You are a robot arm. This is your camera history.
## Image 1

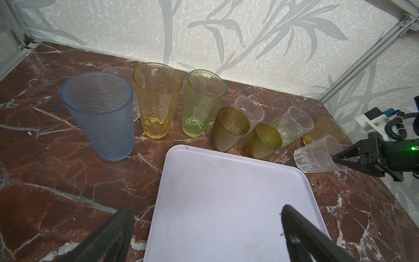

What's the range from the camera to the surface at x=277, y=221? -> Its depth is about 32.2 centimeters.
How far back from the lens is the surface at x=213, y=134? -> Estimated at 34.4 centimeters.
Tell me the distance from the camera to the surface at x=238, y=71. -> Approximately 61.5 centimeters.
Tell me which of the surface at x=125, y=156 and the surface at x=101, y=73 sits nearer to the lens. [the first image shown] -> The surface at x=101, y=73 is closer.
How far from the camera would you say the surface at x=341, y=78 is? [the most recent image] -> Approximately 70.8 centimeters.
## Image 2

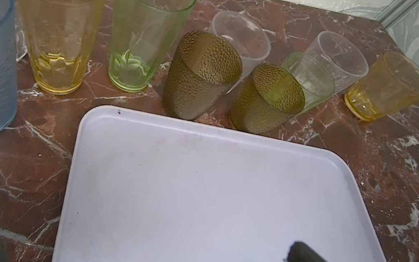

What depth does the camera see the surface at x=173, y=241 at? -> 29.8 centimeters from the camera.
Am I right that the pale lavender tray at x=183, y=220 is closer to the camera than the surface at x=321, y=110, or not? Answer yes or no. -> yes
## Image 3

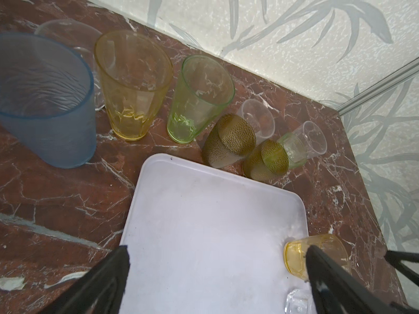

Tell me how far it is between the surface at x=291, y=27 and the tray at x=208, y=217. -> It's about 51.5 centimeters.
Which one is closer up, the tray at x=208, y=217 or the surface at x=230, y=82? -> It's the surface at x=230, y=82.
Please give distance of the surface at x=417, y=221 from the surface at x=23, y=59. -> Roughly 95.6 centimeters in a straight line.
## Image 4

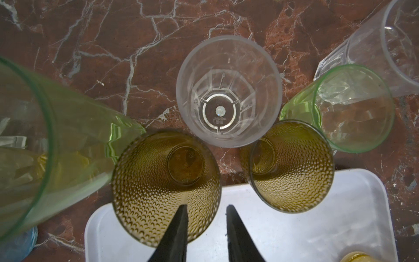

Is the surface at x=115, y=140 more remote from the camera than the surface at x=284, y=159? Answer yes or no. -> no
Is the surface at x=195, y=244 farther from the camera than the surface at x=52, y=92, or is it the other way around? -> the surface at x=195, y=244
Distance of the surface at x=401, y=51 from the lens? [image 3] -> It's roughly 53.8 centimeters from the lens.
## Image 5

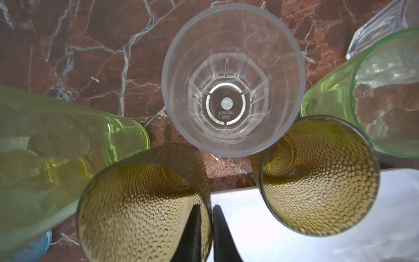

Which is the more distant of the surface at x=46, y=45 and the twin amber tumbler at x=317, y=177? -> That's the surface at x=46, y=45.
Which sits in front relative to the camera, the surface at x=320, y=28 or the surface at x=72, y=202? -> The surface at x=72, y=202 is closer to the camera.
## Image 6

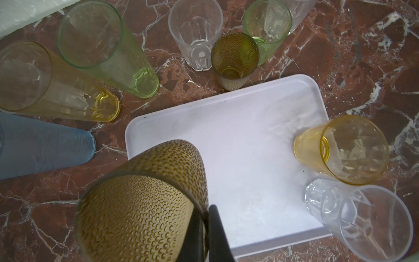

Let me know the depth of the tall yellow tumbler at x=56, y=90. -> 17.9 centimeters.
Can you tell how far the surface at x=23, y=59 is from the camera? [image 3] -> Approximately 17.6 centimeters.
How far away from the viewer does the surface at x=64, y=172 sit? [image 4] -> Around 6.8 centimeters.
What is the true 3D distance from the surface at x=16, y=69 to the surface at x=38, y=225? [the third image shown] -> roughly 16.8 centimeters
